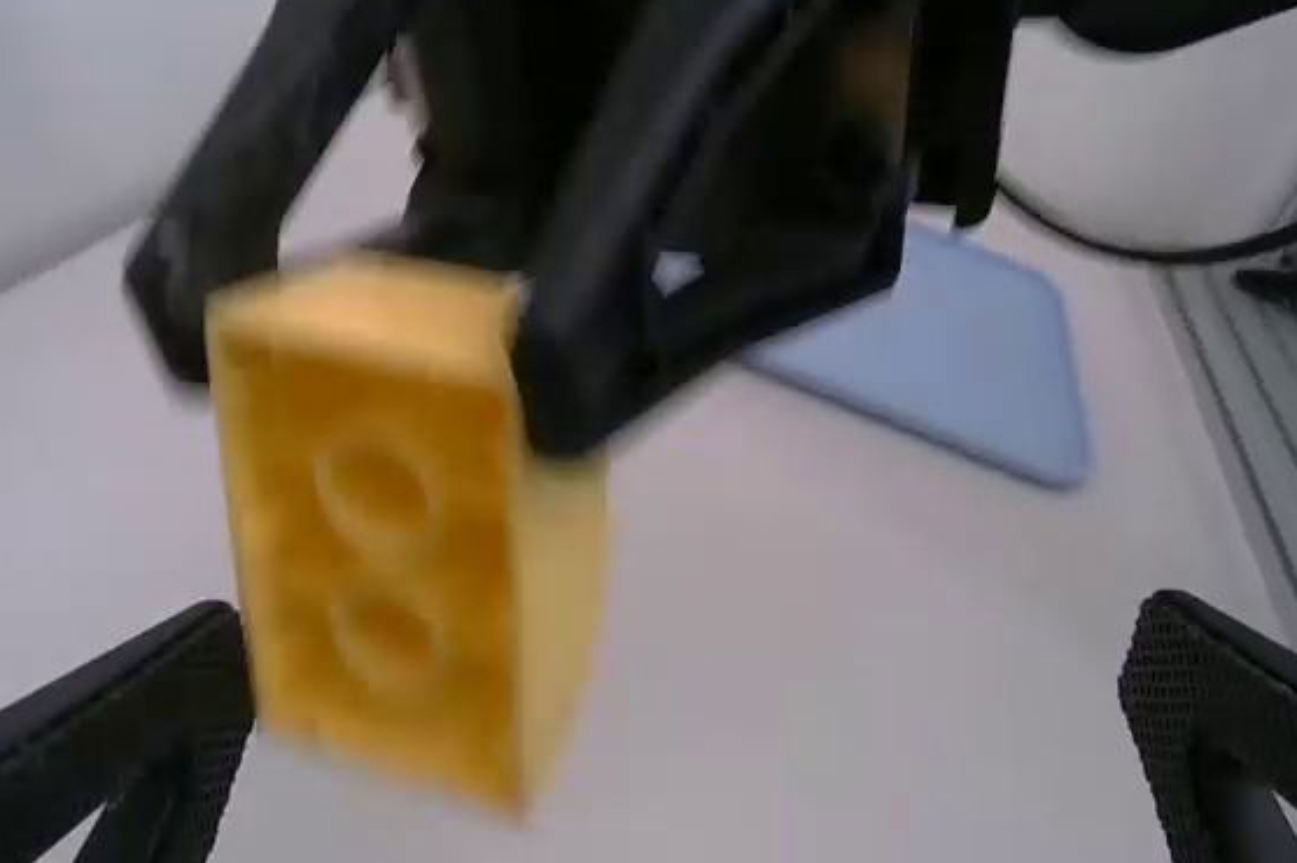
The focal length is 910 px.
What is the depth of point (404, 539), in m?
0.075
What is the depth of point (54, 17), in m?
0.433
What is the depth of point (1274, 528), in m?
0.543
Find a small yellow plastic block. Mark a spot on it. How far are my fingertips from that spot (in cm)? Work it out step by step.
Where the fingertips would meet: pixel (691, 647), depth ≈ 9.5 cm
Small yellow plastic block: pixel (388, 518), depth ≈ 7.6 cm
Forward = object depth - fingertip depth = 7.6 - 9.5 = -1.9 cm
Right of the fingertips ≈ -2.6 cm
Down from the fingertips ≈ -1.7 cm
Straight-line distance = √(forward² + right² + down²) = √((-1.9)² + (-2.6)² + (-1.7)²) = 3.6 cm
